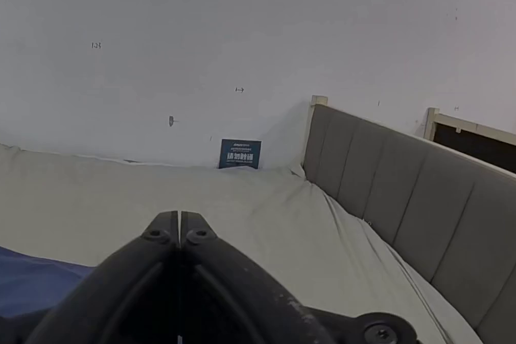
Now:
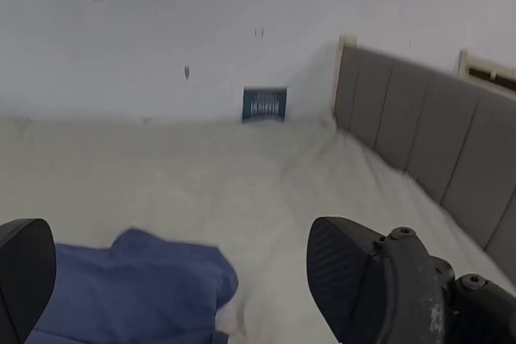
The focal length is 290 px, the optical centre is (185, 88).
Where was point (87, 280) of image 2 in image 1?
hidden
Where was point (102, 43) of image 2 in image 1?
[96, 86]
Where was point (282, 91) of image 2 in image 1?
[256, 143]
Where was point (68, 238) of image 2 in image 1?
[63, 258]
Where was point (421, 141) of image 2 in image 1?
[376, 191]
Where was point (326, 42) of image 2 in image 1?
[300, 101]
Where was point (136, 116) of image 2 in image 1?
[121, 157]
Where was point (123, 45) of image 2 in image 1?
[115, 91]
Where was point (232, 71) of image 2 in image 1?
[211, 122]
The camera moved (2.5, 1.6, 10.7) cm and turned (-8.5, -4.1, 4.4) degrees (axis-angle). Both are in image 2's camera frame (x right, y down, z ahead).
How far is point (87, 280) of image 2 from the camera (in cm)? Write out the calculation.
Match in image 1: hidden, so can't triangulate
Depth by eye ≈ 37.2 cm
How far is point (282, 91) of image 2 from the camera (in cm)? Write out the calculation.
Match in image 1: (256, 143)
Lens distortion: small
Corrected for the turn = (256, 143) rotated by (8.5, 4.1, -4.4) degrees = (280, 94)
Shift in y = 94 - 91 = 3 px, too small to triangulate
Depth by eye ≈ 111.4 cm
